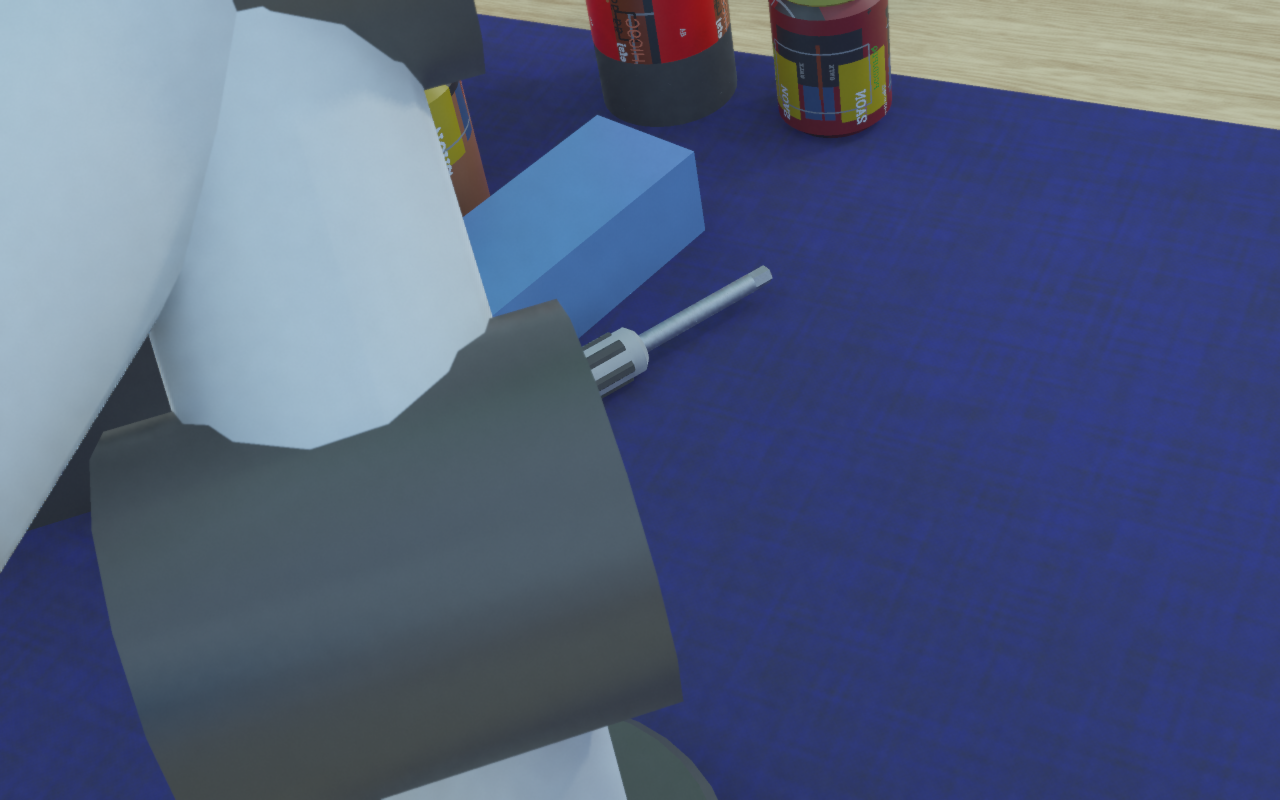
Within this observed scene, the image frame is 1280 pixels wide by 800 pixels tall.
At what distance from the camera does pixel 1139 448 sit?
0.659 metres

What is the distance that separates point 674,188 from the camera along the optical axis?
771mm

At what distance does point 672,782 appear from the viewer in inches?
21.07

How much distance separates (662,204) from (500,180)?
128 mm

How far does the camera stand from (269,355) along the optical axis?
0.370 metres

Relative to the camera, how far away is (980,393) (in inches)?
27.36

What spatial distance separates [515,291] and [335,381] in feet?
1.138

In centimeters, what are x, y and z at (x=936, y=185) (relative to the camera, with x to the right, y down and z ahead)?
(14.9, -10.8, 80.5)

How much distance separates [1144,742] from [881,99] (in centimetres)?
39.3

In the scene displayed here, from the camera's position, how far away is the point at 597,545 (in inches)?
14.29

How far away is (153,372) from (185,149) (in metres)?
0.339

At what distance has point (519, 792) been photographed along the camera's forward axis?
42.1cm

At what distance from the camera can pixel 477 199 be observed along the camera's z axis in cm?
81.5

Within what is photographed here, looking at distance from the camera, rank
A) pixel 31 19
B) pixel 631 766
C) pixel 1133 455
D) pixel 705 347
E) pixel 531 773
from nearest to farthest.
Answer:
pixel 31 19 < pixel 531 773 < pixel 631 766 < pixel 1133 455 < pixel 705 347

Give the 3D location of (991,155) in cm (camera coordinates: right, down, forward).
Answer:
(17.9, -12.5, 81.6)

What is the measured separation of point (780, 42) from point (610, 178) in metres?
0.126

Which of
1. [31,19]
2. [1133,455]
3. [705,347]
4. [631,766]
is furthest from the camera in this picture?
[705,347]

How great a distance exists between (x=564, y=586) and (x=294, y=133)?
0.122 m

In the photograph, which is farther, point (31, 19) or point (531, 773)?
point (531, 773)

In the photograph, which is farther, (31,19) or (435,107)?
(435,107)

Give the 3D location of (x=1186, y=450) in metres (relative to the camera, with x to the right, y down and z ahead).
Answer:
(0.224, 0.021, 0.655)

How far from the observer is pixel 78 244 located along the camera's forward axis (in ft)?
1.120

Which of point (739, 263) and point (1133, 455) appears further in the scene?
point (739, 263)
